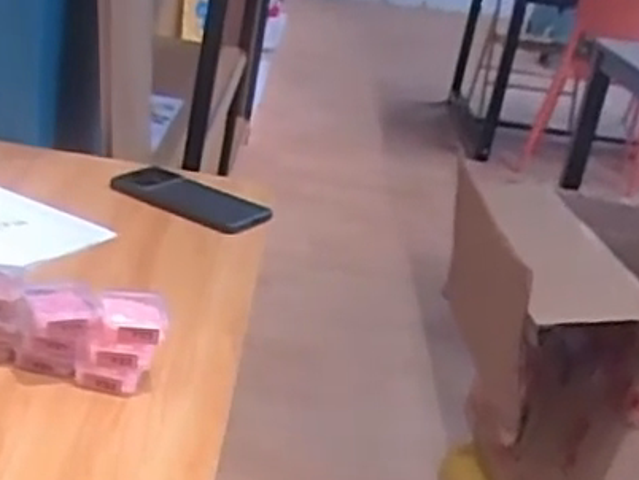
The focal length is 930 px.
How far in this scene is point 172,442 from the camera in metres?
0.570

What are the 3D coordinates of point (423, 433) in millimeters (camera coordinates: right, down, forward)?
(219, 420, 2079)

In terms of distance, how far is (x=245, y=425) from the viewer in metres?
1.953

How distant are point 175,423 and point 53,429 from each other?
0.259 feet

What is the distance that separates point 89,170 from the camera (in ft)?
3.272

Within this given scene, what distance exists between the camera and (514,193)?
114.2cm

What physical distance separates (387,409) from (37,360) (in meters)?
1.622

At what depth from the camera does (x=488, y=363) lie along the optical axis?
48.40 inches

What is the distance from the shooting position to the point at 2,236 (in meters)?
0.806

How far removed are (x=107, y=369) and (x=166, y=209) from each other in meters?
0.349

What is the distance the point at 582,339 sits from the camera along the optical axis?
97.2 centimetres

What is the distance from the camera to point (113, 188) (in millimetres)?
955

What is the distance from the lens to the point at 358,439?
200.9cm

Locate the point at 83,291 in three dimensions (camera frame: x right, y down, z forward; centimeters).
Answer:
(-16.2, 3.5, 62.7)

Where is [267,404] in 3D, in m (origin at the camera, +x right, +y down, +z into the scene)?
(-0.115, 0.367, 2.079)
